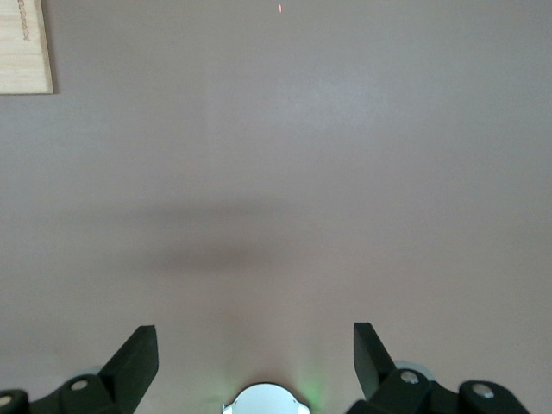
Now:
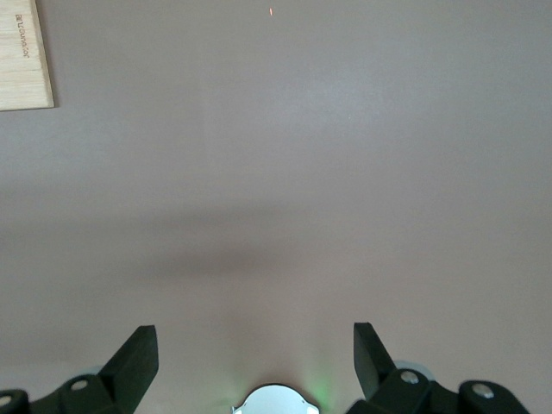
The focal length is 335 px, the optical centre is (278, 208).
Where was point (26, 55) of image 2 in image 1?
[26, 38]
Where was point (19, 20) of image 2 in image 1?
[20, 1]
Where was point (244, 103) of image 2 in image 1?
[249, 100]
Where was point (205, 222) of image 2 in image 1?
[204, 217]
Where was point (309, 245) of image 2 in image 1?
[307, 245]
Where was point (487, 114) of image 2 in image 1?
[489, 122]
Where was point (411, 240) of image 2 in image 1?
[409, 243]
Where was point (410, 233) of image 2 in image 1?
[408, 237]
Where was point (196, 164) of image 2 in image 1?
[197, 158]
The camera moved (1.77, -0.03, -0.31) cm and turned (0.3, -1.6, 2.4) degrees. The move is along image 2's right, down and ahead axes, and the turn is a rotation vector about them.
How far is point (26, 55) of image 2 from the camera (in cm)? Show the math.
In image 1: (26, 38)
Lens distortion: small
Without the rotation = (26, 38) rotated by (-0.3, 1.6, -2.4) degrees = (34, 54)
Shift in x = 34 − 26 = 8 px, too small to triangulate
Depth by eye ≈ 59.6 cm
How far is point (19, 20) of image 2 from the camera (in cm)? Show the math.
In image 1: (20, 1)
Lens distortion: small
Without the rotation = (20, 1) rotated by (-0.3, 1.6, -2.4) degrees = (27, 18)
Shift in x = 27 − 19 = 8 px, too small to triangulate
Depth by eye ≈ 58.7 cm
